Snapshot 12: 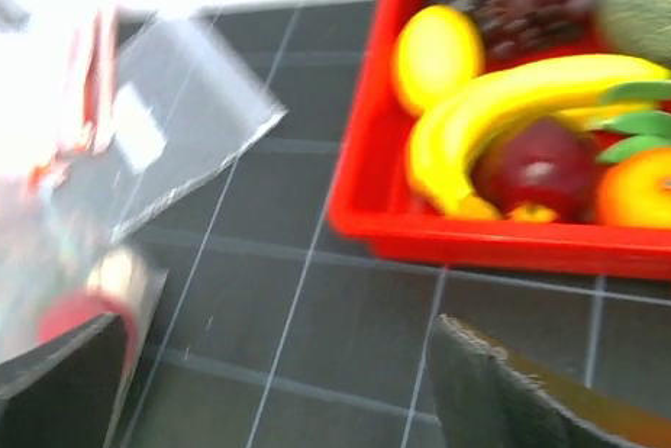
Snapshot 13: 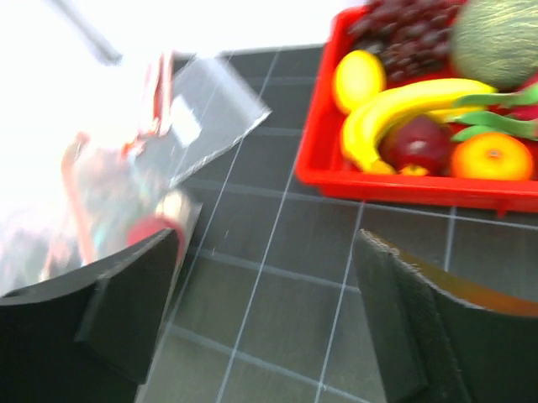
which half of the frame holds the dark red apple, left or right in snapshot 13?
right

